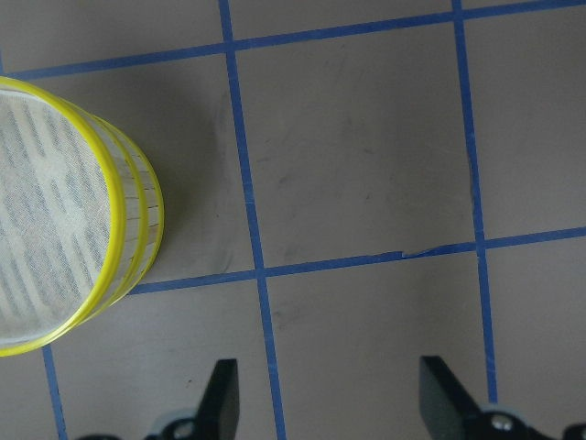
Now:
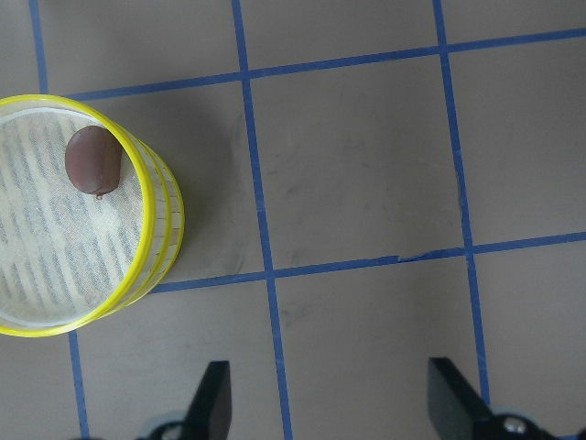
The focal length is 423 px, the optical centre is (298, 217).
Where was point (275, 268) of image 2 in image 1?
[266, 266]
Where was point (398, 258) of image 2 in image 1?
[402, 253]
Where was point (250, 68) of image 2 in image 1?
[235, 38]
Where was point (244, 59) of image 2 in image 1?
[228, 27]
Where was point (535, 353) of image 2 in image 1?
[547, 354]
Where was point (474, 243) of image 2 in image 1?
[486, 237]
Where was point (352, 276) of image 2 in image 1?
[352, 274]
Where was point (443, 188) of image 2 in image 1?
[454, 176]
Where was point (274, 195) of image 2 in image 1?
[264, 185]
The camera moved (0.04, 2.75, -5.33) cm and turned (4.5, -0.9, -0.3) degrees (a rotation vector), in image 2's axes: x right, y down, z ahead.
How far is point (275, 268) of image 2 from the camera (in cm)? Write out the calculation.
In image 1: (266, 266)
Lens distortion: small
With the camera's turn undone = (266, 266) rotated by (-4.5, 0.9, 0.3) degrees = (272, 300)
Shift in y = 300 − 268 = 32 px
Pixels from centre = 300 − 217 = 83 px
Depth = (focal length × move down − pixels from centre × move ahead) ÷ shift = (423 × 2.75 − 83 × (-5.33)) ÷ 32 = (1163.25 − (-442.39)) ÷ 32 = 1605.64 ÷ 32 = 50.2 cm
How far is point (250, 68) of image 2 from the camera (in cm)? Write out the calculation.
In image 1: (235, 38)
Lens distortion: small
With the camera's turn undone = (235, 38) rotated by (-4.5, 0.9, 0.3) degrees = (244, 76)
Shift in y = 76 − 68 = 8 px, too small to triangulate
Depth by eye ≈ 49.9 cm
